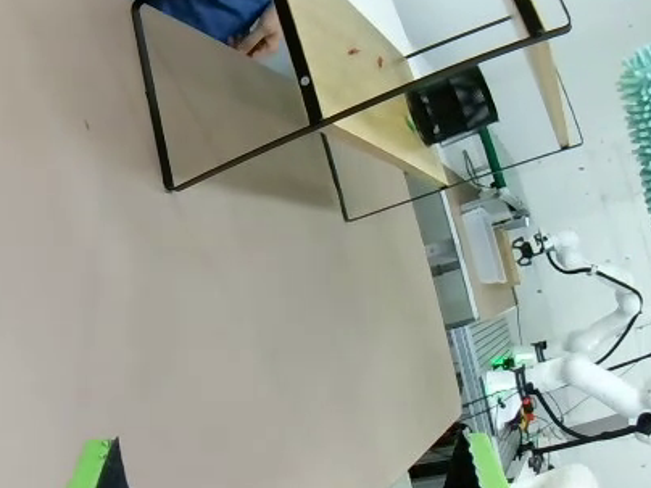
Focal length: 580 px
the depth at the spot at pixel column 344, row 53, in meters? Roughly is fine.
0.5 metres
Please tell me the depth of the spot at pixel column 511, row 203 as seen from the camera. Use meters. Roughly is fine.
2.7 metres
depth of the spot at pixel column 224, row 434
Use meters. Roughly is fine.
0.5 metres
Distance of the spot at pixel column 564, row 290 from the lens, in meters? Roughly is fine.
3.3 metres
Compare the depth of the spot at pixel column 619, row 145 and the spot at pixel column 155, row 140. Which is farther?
the spot at pixel column 619, row 145
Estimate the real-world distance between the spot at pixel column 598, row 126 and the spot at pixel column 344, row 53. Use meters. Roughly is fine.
3.2 metres
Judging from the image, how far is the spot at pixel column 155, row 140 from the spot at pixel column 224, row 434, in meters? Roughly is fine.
0.3 metres
